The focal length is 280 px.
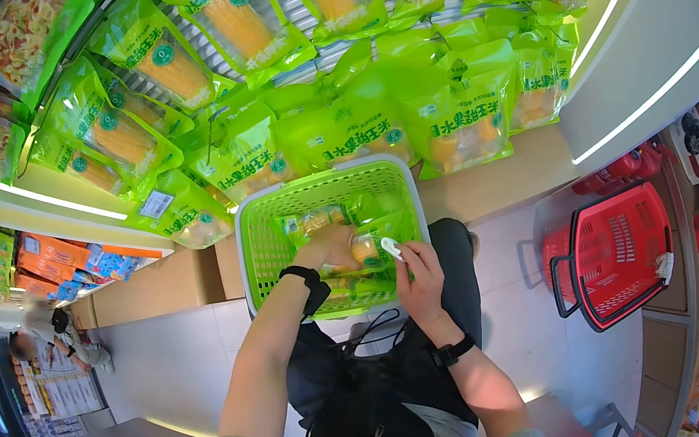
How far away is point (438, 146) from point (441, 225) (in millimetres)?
177

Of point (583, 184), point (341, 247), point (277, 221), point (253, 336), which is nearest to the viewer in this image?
point (253, 336)

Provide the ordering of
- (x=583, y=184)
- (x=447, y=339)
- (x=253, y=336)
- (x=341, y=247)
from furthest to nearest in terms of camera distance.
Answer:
1. (x=583, y=184)
2. (x=341, y=247)
3. (x=447, y=339)
4. (x=253, y=336)

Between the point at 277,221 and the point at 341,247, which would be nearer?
the point at 341,247

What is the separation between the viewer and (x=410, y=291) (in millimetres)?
401

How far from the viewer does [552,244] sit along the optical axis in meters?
0.81

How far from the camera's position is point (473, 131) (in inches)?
17.97

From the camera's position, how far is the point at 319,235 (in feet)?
1.78

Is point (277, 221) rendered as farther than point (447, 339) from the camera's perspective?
Yes

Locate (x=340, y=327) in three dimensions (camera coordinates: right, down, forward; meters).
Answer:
(-0.037, 0.437, 1.044)

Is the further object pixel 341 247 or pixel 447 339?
pixel 341 247

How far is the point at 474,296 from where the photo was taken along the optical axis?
0.51m

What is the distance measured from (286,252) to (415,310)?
1.331ft

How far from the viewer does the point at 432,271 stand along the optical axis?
1.288 feet

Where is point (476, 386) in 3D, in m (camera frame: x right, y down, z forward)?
(0.201, 0.272, 0.349)

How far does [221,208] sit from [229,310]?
0.88 metres

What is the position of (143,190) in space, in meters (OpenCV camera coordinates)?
(-0.371, -0.049, 0.394)

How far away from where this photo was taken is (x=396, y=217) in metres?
0.60

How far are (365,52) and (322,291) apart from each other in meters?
0.45

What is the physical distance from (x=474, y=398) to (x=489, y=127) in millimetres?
480

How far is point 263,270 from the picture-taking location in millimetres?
601

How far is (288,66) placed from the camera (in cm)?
37.8

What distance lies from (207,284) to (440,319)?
77.1cm
